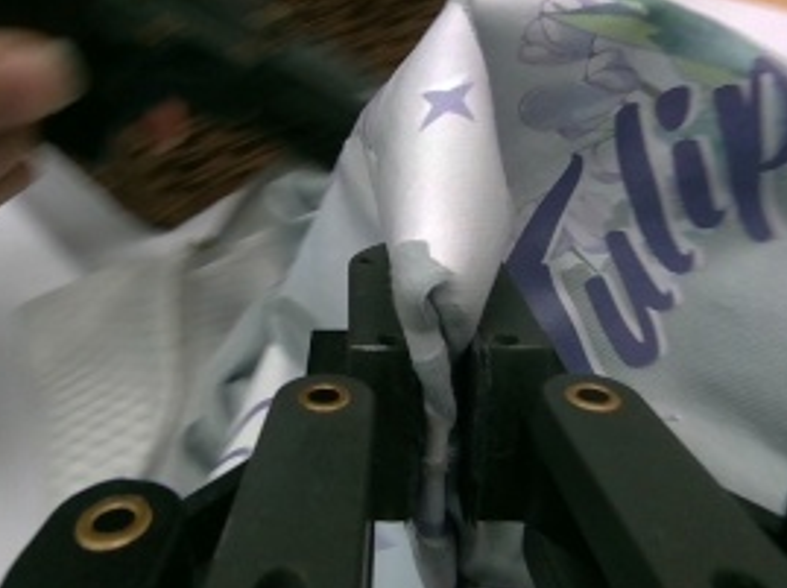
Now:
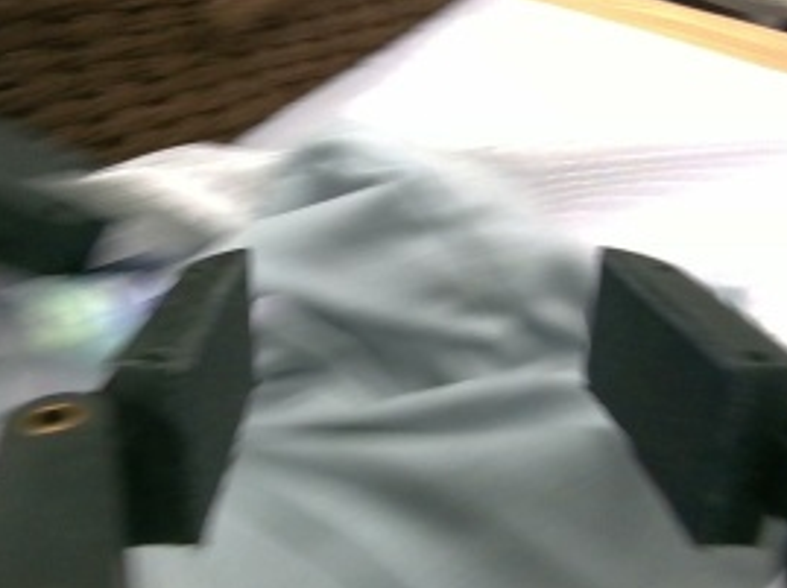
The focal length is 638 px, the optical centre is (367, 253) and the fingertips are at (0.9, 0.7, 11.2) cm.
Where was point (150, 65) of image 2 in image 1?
[323, 27]
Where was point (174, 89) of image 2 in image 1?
[339, 49]
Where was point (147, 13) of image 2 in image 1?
out of view
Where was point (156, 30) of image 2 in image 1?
out of view
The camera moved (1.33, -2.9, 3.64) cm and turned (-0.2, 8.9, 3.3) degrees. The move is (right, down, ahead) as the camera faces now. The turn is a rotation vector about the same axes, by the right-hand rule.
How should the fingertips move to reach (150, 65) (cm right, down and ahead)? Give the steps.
In image 1: (323, 27)
Lens distortion: small
With the camera's turn undone = (323, 27) rotated by (0.2, -8.9, -3.3) degrees = (208, 25)
Disparity in x = 208 - 150 = 58 px
Pixels from centre = 208 - 367 = -159 px
Depth = (focal length × move right - pixels from centre × move ahead) / disparity = (638 × 1.33 - (-159) × 3.64) / 58 = (848.54 - (-578.76)) / 58 = 1427.3 / 58 = 24.6 cm
Right of the camera = (x - centre x) × depth / focal length = (150 - 367) × 24.6 / 638 = -8.4 cm
Down from the camera = (y - centre y) × depth / focal length = (65 - 253) × 24.6 / 638 = -7.2 cm
Offset = (right, down, depth) - fingertips = (-8.4, -7.2, 24.6) - (0.9, 0.7, 11.2) = (-9.3, -7.9, 13.4) cm
Would closing now pinch that exact spot? no
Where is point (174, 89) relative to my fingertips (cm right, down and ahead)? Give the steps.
In image 1: (339, 49)
Lens distortion: small
With the camera's turn undone = (339, 49) rotated by (0.2, -8.9, -3.3) degrees = (226, 47)
Disparity in x = 226 - 174 = 52 px
Pixels from centre = 226 - 367 = -141 px
Depth = (focal length × move right - pixels from centre × move ahead) / disparity = (638 × 1.33 - (-141) × 3.64) / 52 = (848.54 - (-513.24)) / 52 = 1361.78 / 52 = 26.2 cm
Right of the camera = (x - centre x) × depth / focal length = (174 - 367) × 26.2 / 638 = -7.9 cm
Down from the camera = (y - centre y) × depth / focal length = (89 - 253) × 26.2 / 638 = -6.7 cm
Offset = (right, down, depth) - fingertips = (-7.9, -6.7, 26.2) - (0.9, 0.7, 11.2) = (-8.8, -7.4, 15.0) cm
Would closing now pinch that exact spot? no
